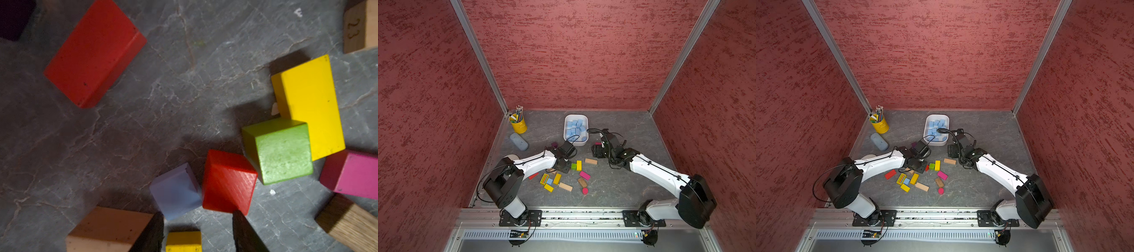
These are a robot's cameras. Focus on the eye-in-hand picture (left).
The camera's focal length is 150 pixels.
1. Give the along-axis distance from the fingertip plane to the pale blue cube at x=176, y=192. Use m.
0.016 m.
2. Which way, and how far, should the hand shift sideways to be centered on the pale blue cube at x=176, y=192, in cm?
1.6 cm left.
